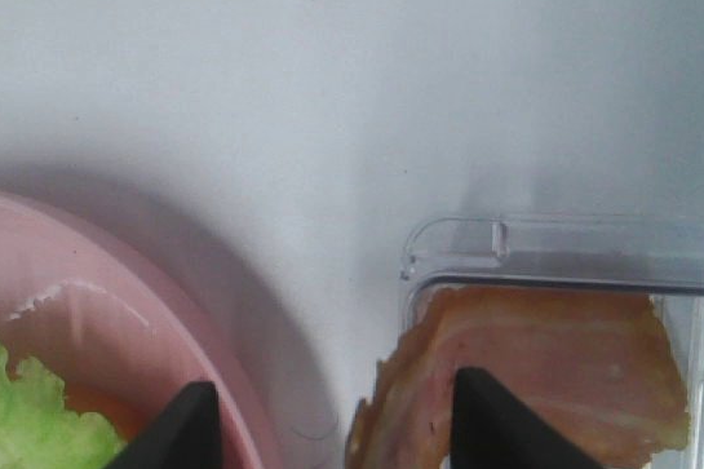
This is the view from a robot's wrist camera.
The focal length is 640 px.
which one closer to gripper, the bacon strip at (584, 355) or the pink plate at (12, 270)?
bacon strip
